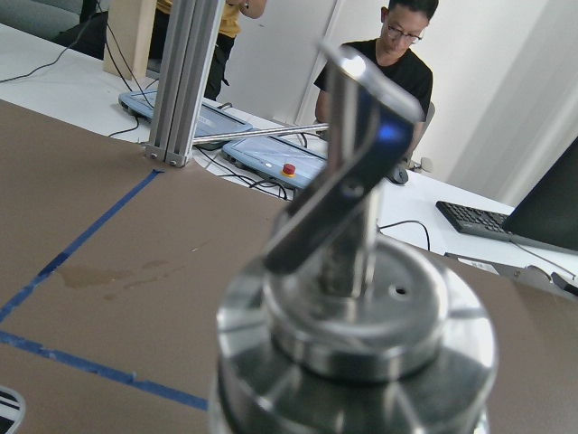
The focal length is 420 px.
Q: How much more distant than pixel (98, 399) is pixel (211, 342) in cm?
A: by 8 centimeters
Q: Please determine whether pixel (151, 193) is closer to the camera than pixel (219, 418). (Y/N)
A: N
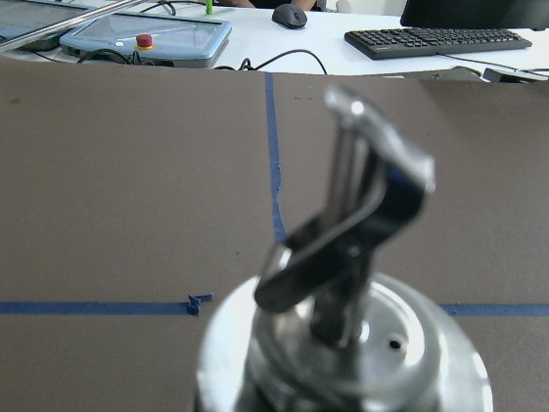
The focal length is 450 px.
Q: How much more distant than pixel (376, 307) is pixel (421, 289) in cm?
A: by 15 centimeters
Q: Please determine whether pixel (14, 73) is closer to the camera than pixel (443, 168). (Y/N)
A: N
